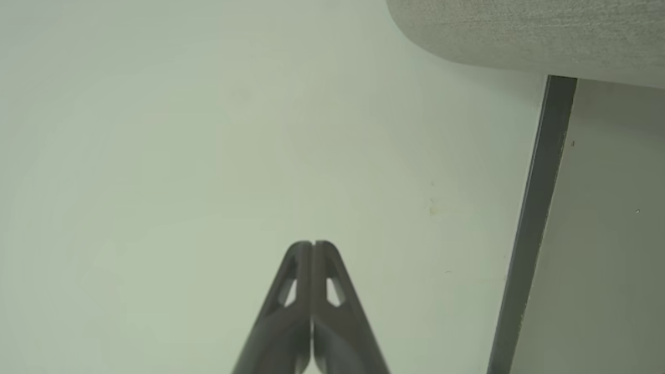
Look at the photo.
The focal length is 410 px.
> So how far away from us is the surface at (621, 148) in this picture (cm)? Round it.
The depth is 56 cm.
> the surface at (85, 276) or the surface at (498, 305) nearer to camera
The surface at (85, 276) is closest.
> Tell me the distance between the surface at (626, 271) and the surface at (234, 62). Use cm. Round it.
It comes to 60 cm.
> Give me the range from the camera to the surface at (626, 271). Use cm. Round it.
55 cm, roughly.
> Range to the surface at (398, 81) (cm)? Round it.
Close to 59 cm.
> From this vantage point, how far off is the surface at (422, 151) (cm)? Round it.
63 cm.
